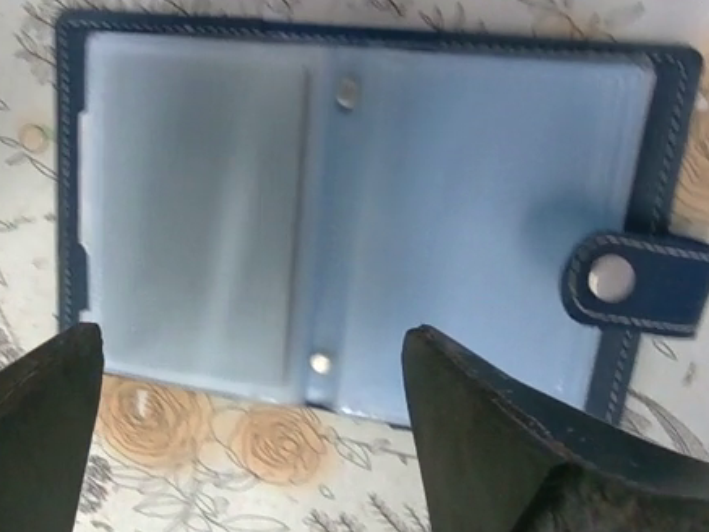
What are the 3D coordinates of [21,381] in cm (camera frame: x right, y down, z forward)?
(-5.1, 1.8, 10.1)

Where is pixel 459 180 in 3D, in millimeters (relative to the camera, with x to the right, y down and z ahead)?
(24, -20, 173)

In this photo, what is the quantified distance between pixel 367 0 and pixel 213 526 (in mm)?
162

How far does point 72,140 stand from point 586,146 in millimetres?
132

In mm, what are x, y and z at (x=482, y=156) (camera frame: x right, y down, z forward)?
(29, -26, 171)

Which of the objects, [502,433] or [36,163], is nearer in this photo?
[502,433]

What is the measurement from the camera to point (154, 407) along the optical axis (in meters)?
0.21

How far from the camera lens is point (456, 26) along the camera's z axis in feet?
0.57

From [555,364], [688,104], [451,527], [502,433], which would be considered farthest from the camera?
[555,364]

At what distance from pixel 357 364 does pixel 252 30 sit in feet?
0.30

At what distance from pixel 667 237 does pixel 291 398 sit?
103 mm

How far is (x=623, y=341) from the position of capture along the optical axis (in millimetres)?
184

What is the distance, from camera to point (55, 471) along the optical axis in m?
0.11

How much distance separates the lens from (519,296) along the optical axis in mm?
182

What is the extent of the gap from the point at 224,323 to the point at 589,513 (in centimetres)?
13.0

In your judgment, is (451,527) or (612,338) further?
(612,338)

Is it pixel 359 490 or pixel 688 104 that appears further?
pixel 359 490

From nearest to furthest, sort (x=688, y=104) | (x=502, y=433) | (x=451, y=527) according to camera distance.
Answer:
(x=502, y=433)
(x=451, y=527)
(x=688, y=104)

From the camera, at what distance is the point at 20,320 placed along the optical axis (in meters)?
0.21

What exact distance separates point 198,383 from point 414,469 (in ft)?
0.22

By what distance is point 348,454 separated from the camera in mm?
207

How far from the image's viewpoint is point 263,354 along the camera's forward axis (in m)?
0.19

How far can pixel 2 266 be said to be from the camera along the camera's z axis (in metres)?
0.20
